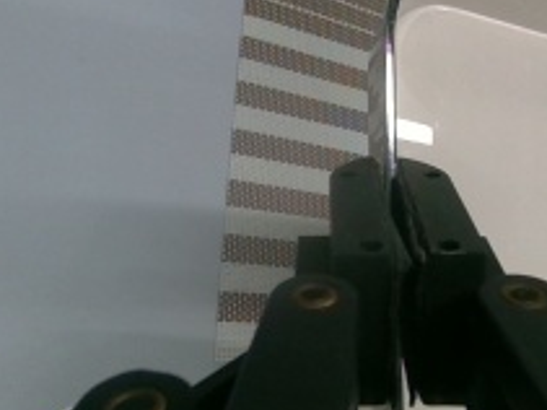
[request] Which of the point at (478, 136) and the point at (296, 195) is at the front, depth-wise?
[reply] point at (478, 136)
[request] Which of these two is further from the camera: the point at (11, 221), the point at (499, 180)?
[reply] point at (11, 221)
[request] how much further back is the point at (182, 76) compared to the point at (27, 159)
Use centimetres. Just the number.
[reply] 3.1
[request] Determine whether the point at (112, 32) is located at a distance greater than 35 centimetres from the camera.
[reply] no
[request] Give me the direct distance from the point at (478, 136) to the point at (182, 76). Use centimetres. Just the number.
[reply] 12.6
